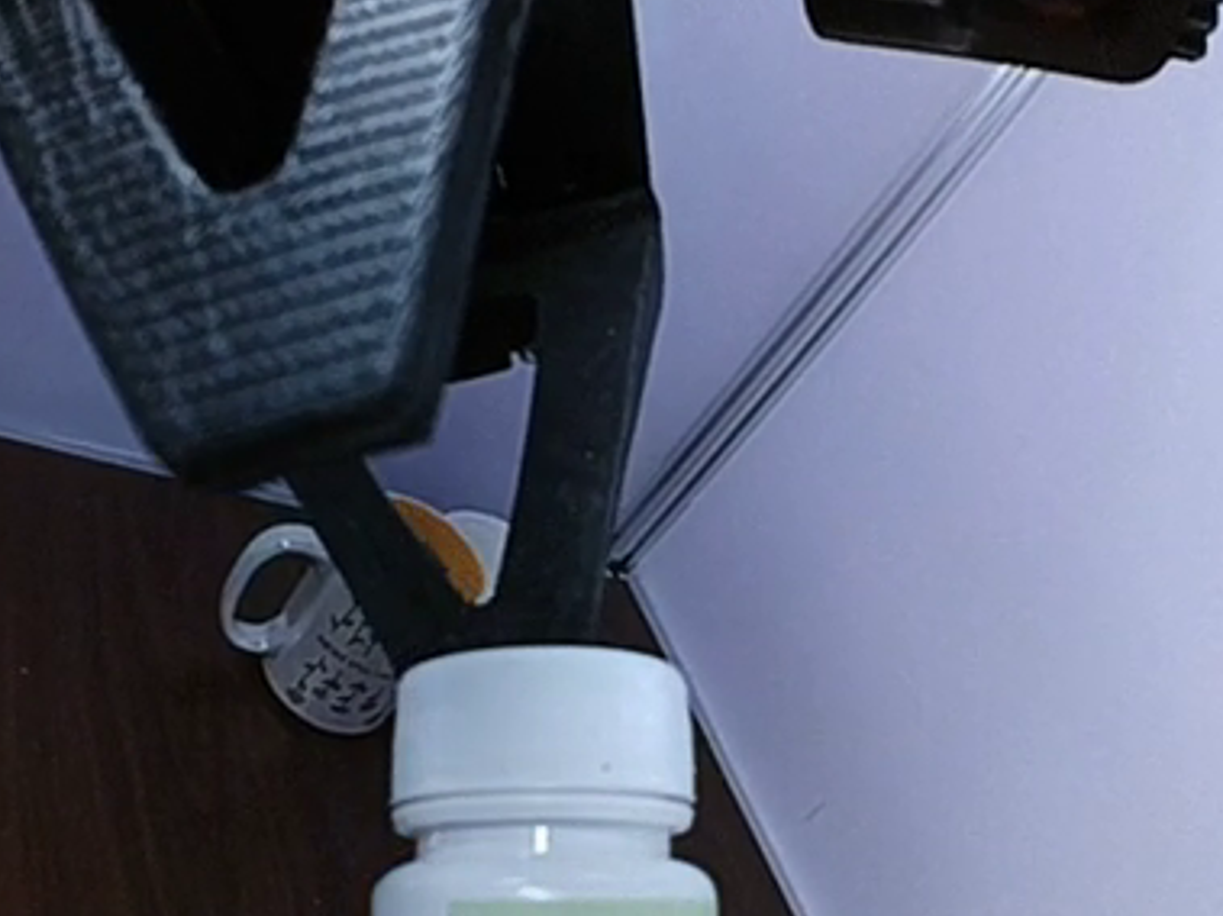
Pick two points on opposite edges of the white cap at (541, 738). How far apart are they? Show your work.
True span ≈ 2.4 cm
Edges: (394, 740), (691, 737)
Apparent span = √((691 − 394)² + (740 − 737)²) = 297 px
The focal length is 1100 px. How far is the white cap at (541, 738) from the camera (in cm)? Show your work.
Distance from the camera = focal length × true span / apparent span = 1100 × 2.4 / 297 = 8.9 cm
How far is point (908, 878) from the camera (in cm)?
70.3
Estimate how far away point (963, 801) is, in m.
0.690
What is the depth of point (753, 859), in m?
0.759
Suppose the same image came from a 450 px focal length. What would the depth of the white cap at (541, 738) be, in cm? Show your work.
Distance from the camera = focal length × true span / apparent span = 450 × 2.4 / 297 = 3.6 cm
